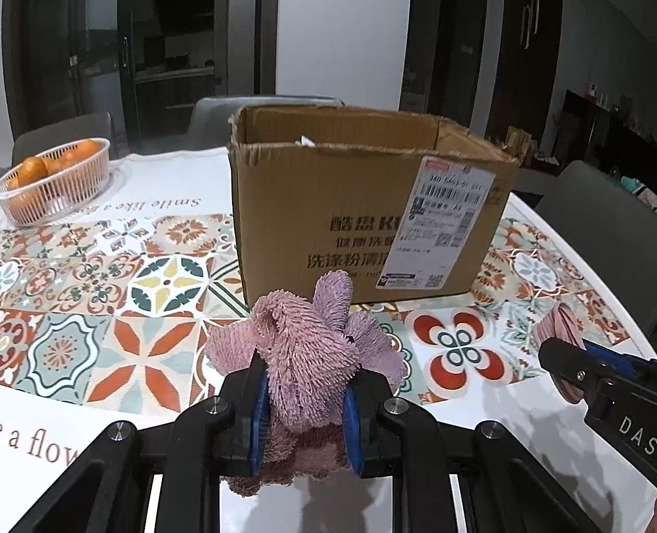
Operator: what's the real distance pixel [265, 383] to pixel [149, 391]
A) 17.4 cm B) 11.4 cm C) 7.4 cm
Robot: A)
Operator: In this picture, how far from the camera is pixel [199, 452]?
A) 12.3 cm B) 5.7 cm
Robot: B)
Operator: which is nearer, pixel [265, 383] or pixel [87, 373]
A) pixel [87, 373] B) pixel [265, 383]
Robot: B)
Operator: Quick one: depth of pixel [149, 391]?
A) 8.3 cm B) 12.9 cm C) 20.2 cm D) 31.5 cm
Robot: C)
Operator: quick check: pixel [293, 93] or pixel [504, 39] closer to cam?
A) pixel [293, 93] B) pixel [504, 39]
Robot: A)
